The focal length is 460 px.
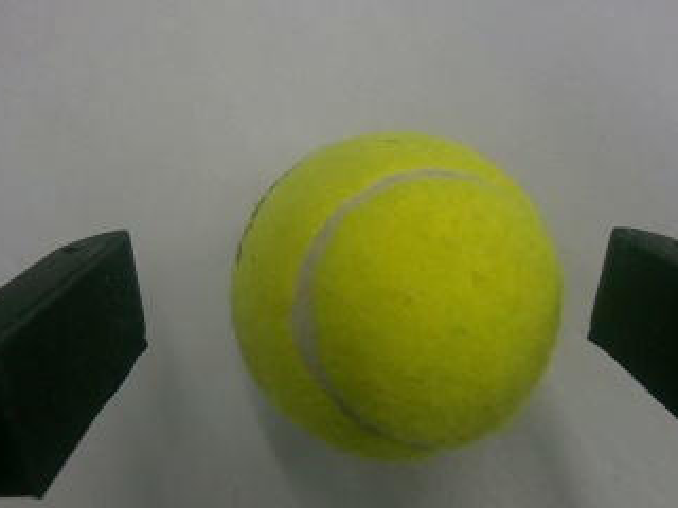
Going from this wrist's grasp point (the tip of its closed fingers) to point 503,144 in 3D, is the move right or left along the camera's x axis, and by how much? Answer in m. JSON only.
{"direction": "right", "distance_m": 0.043}

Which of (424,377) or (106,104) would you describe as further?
(106,104)

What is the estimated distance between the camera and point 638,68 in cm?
14.8

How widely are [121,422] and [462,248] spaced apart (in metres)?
0.108

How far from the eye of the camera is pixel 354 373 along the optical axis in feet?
0.235

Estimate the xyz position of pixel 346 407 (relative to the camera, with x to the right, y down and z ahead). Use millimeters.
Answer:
(1, 25, 74)

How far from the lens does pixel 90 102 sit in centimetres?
14.6

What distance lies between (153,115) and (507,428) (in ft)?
0.462

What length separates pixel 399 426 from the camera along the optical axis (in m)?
0.073

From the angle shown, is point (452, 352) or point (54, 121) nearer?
point (452, 352)

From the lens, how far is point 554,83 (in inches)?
5.80

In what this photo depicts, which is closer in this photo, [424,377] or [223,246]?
[424,377]

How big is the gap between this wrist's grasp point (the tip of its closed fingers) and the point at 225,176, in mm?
59

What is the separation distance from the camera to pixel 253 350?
0.085 m

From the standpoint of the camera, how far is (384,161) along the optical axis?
8.1cm

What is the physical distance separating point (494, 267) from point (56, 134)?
14.0 cm

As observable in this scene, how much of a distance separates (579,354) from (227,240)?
106 mm

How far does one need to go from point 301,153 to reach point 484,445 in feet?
0.325

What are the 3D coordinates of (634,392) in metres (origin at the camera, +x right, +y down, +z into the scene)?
(0.082, 0.039, 0.128)

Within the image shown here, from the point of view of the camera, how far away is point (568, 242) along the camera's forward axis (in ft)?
0.448

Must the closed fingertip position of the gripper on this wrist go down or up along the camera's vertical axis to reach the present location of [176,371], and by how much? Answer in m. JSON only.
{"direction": "down", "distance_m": 0.027}

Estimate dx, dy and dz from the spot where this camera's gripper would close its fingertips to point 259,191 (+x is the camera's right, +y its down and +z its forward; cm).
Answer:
(-3.2, -2.5, 2.7)

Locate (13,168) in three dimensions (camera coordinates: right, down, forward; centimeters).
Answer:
(-10.1, -2.7, 14.1)

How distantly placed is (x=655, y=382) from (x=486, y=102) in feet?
0.319

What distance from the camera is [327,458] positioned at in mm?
125
